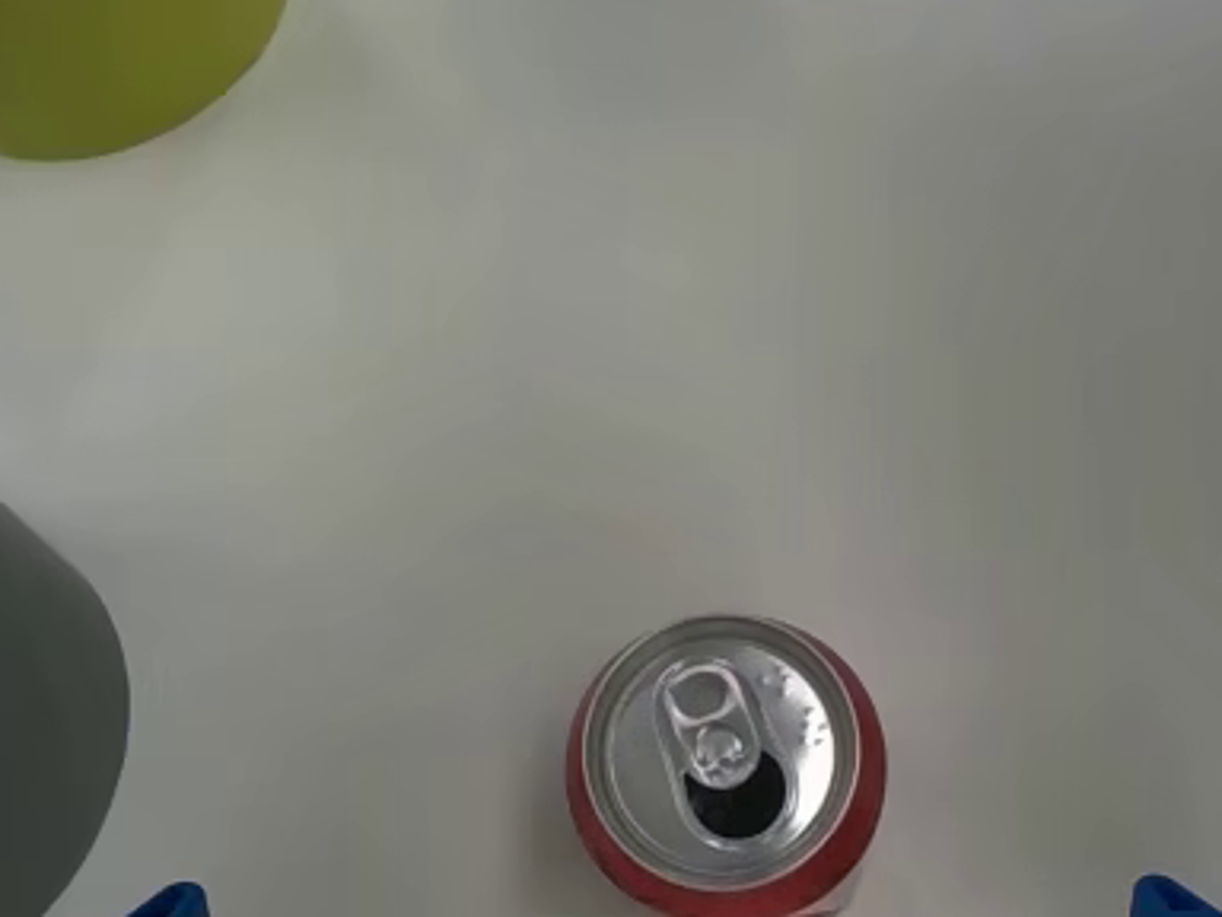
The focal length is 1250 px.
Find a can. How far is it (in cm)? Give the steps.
Pixel: (730, 784)
Edge pixels: (573, 720), (874, 831)
Apparent size = √((874 − 573)² + (831 − 720)²) = 321 px
Physical size ≈ 6.4 cm
Distance from the camera = focal length × physical size ÷ apparent size = 1250 × 6.4 ÷ 321 = 24.9 cm
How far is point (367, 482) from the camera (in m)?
0.41
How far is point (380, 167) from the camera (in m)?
0.46
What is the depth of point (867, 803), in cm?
24.6
